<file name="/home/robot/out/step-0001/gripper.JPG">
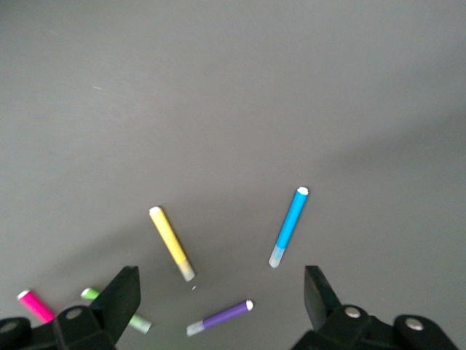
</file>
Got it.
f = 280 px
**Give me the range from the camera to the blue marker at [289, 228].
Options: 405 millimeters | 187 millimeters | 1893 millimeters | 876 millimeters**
405 millimeters

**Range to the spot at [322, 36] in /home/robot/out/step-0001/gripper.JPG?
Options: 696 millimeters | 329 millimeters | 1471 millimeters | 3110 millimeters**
329 millimeters

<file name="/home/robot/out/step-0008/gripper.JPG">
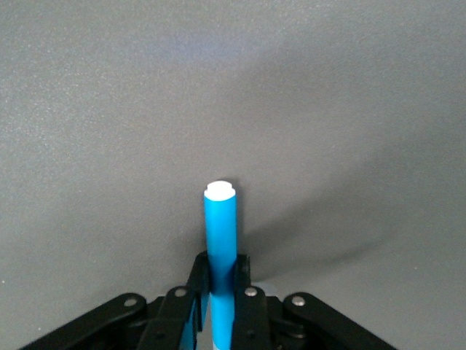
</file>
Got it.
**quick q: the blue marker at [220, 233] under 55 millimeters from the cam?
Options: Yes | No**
No

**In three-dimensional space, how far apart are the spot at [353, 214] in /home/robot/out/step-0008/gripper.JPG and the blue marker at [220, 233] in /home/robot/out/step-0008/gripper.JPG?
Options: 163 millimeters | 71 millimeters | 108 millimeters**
71 millimeters

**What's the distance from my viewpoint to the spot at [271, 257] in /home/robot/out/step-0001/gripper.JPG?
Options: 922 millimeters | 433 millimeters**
433 millimeters

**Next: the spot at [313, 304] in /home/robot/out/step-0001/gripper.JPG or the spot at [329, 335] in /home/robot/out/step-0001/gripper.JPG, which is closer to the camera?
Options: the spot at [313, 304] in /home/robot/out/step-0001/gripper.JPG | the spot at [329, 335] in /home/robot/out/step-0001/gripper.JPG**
the spot at [329, 335] in /home/robot/out/step-0001/gripper.JPG

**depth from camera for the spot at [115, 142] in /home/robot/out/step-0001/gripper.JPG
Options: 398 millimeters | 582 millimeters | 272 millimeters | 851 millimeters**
398 millimeters

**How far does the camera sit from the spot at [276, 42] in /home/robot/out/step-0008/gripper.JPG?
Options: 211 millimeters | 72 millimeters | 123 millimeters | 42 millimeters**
123 millimeters

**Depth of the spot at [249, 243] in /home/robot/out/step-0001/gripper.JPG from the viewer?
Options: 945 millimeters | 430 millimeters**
430 millimeters

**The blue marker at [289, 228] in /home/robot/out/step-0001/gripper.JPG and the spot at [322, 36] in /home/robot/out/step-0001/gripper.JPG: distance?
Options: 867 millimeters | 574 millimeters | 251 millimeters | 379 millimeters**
251 millimeters

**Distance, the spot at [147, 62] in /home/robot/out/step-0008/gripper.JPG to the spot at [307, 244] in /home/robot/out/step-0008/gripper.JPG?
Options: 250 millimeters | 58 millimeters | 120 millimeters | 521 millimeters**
120 millimeters

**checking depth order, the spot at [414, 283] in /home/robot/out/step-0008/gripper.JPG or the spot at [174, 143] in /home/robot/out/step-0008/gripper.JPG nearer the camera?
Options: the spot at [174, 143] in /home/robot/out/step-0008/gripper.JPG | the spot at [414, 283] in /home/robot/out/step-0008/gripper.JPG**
the spot at [174, 143] in /home/robot/out/step-0008/gripper.JPG

